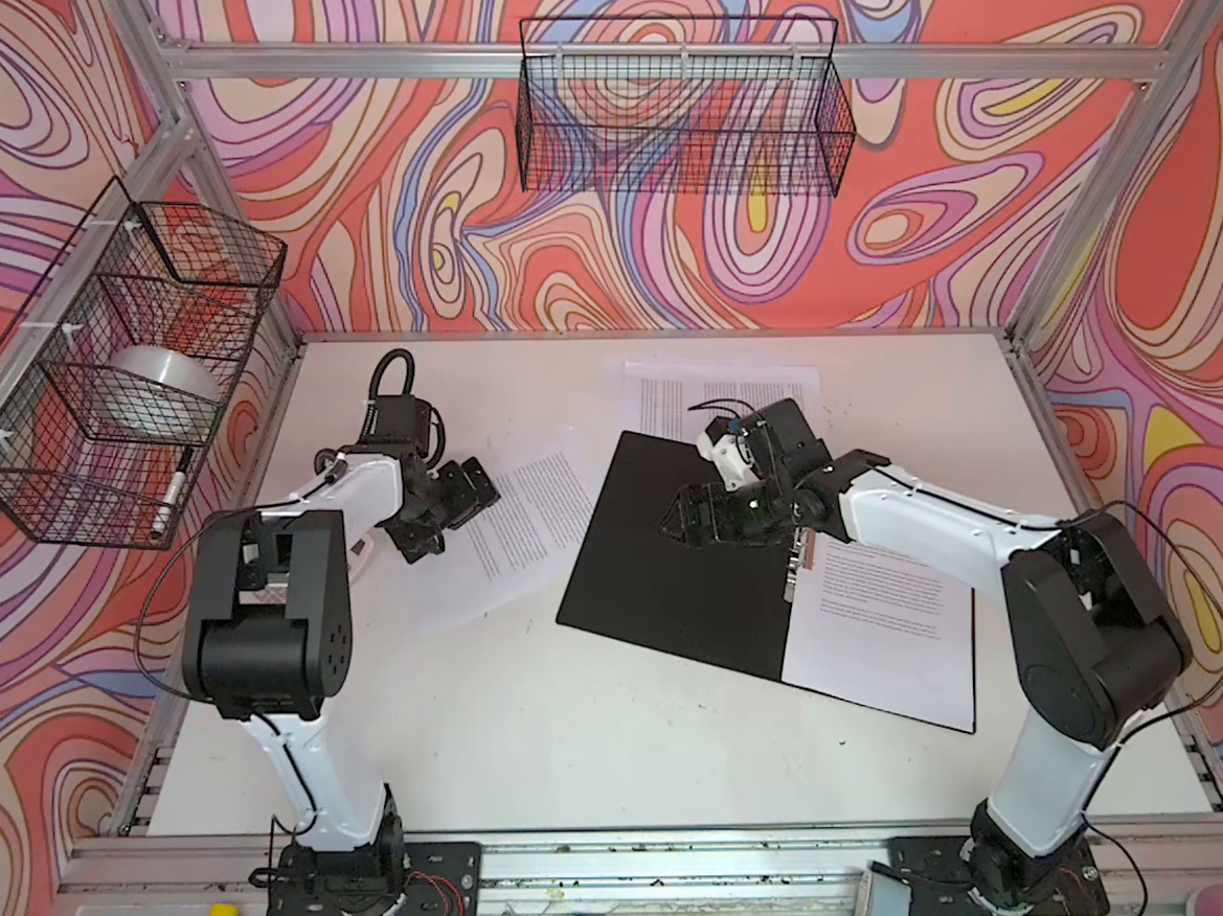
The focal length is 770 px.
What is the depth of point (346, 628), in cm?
54.4
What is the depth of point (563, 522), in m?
1.01
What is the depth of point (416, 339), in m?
1.27
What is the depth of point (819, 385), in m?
1.17
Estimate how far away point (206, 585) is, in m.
0.51
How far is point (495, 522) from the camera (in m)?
1.01
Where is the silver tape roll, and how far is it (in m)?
(168, 391), 0.708 m
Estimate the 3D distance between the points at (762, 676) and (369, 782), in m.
0.44
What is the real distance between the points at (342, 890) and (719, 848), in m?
0.36
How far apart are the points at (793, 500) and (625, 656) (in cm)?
31.9
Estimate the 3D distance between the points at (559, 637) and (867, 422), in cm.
54.7
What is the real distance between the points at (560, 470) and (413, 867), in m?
0.50
